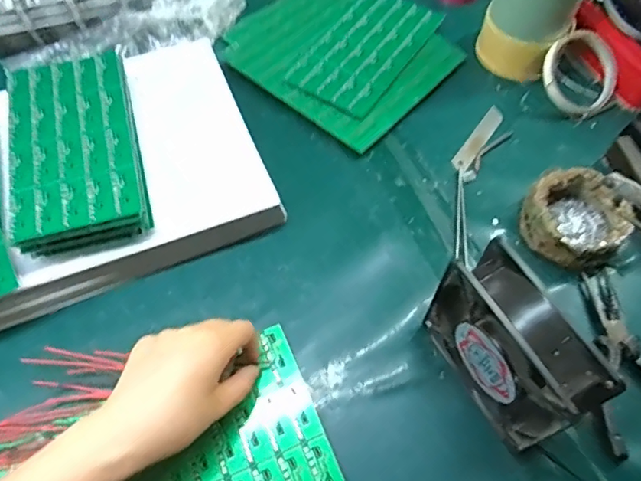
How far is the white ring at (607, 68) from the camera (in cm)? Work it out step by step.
Endpoints: (581, 29), (582, 119)
True size: about 9.6 cm
Apparent size = sqrt((582 - 581)^2 + (119 - 29)^2) = 90 px
Focal length: about 520 px
Distance from the camera = focal length * true size / apparent size = 520 * 9.6 / 90 = 55.5 cm
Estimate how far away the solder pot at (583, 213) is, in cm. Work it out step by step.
Endpoints: (519, 218), (635, 218)
True size: about 10.6 cm
Apparent size = 635 - 519 = 116 px
Distance from the camera = focal length * true size / apparent size = 520 * 10.6 / 116 = 47.5 cm
